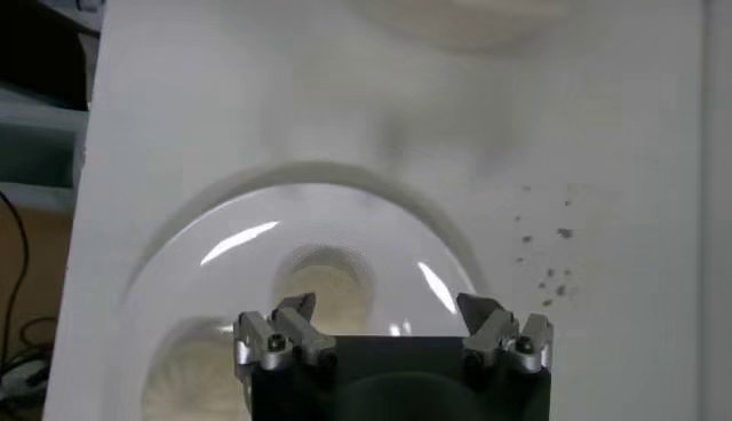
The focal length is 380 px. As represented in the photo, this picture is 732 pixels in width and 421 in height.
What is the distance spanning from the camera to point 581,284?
359 mm

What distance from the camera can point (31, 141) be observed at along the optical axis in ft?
2.52

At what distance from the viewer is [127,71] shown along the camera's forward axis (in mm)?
326

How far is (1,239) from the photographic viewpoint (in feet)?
2.58

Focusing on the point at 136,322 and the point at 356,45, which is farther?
the point at 356,45

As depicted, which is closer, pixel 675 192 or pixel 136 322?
pixel 136 322

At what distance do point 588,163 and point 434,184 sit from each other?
0.16m

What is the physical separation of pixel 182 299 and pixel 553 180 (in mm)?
354

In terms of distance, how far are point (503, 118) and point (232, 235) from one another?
27.3cm

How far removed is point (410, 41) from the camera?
35.6cm

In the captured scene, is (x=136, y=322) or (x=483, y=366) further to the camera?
(x=136, y=322)

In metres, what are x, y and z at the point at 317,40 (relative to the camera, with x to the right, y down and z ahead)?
(-0.049, -0.159, 0.347)

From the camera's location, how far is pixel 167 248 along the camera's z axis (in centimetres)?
30.0

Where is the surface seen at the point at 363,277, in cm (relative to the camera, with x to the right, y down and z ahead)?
(-0.6, 5.8, 33.4)

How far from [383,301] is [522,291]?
133 mm

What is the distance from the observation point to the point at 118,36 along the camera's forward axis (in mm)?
328

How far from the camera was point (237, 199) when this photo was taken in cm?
31.0
